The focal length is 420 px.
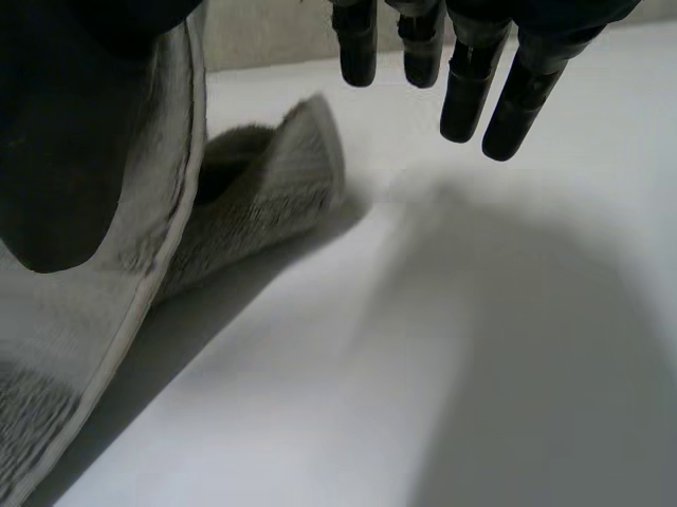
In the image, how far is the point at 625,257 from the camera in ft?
0.497

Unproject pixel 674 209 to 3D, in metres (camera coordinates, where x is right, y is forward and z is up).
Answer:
(0.140, 0.171, 0.017)

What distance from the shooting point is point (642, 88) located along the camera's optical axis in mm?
313

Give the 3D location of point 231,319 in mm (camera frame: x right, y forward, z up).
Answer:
(-41, 164, -27)

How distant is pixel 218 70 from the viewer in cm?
87.7

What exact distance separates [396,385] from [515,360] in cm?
3.7

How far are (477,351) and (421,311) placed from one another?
24 mm

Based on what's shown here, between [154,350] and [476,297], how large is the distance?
12.1cm

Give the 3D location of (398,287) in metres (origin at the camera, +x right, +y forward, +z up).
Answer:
(0.024, 0.159, -0.014)

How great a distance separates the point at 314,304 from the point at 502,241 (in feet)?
0.266

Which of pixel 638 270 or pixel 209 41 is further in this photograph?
pixel 209 41

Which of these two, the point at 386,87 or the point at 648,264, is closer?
the point at 648,264

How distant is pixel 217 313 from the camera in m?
0.168

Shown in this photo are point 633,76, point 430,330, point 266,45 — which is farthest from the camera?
point 266,45

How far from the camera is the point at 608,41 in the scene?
0.473 m

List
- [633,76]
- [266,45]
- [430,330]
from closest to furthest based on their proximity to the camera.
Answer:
[430,330] → [633,76] → [266,45]

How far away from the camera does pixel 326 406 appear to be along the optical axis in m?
0.126

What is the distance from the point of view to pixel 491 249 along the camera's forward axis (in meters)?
0.167

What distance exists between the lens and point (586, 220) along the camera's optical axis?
0.173 meters

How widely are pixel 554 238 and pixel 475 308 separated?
52 mm

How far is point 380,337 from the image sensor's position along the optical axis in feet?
0.466

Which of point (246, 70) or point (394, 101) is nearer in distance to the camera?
point (394, 101)
